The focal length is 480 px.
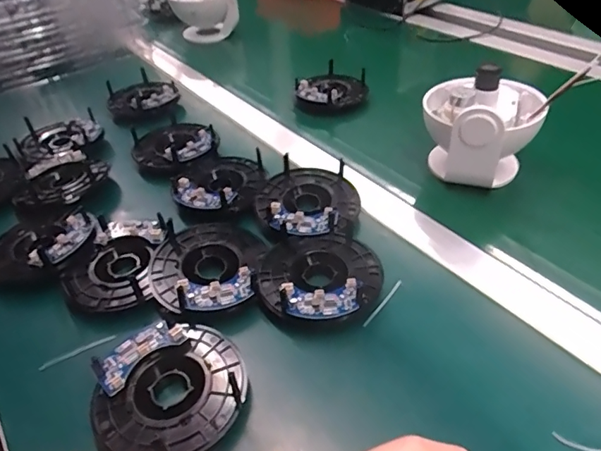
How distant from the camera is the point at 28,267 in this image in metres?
0.416

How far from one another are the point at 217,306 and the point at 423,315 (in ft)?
0.536

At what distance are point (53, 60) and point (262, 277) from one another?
65.8 cm

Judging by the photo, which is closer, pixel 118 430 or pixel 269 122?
pixel 118 430

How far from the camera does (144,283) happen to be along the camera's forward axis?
40.1 cm

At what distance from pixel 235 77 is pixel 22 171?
1.848 feet

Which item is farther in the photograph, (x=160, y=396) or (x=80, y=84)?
(x=80, y=84)

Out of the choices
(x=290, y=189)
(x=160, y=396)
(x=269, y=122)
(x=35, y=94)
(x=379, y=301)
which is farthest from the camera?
(x=269, y=122)

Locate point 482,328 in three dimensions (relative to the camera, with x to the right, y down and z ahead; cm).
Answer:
(14.2, 8.0, 37.4)

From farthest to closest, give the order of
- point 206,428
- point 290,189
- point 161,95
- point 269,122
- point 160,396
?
point 269,122, point 161,95, point 290,189, point 160,396, point 206,428

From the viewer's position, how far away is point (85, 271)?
416 millimetres

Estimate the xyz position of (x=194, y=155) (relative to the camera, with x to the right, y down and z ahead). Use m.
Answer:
(-0.121, -0.080, 0.547)

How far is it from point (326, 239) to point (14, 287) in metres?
0.277

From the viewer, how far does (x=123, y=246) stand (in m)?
0.439

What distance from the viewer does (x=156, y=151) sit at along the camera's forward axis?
558mm

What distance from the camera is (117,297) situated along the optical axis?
397mm

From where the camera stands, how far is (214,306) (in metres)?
0.373

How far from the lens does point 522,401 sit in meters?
0.320

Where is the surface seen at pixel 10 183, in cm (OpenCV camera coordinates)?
(-31.4, -4.6, 52.0)

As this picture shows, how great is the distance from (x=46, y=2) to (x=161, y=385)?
28.66 inches

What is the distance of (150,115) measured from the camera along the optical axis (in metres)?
0.652

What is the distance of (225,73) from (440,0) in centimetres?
45.9

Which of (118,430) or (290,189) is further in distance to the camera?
(290,189)
